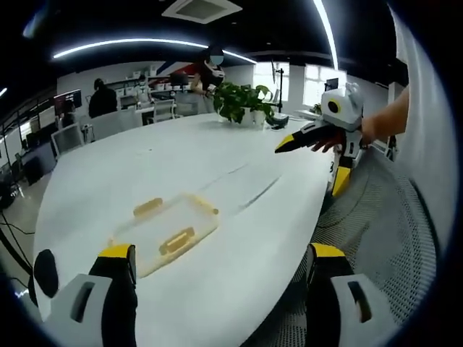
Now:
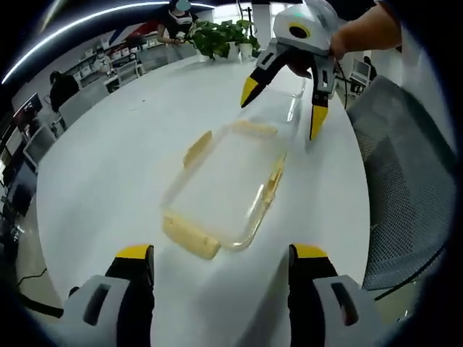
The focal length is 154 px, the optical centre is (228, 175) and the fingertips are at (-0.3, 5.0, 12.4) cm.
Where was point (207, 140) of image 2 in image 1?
[156, 204]
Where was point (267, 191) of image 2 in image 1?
[166, 252]
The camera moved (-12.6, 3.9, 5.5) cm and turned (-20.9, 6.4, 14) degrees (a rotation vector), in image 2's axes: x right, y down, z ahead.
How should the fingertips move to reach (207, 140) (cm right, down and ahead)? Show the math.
Same point in image 1: (156, 204)
Lens distortion: too large to triangulate
Depth: about 20.1 cm
Right of the camera: about -2.9 cm
Down from the camera: about -4.6 cm
From the fingertips = (right, down, depth) - fingertips = (-2.9, -4.6, 20.1) - (-0.3, 5.0, 12.4) = (-2.6, -9.6, 7.7) cm
Between the fingers? no
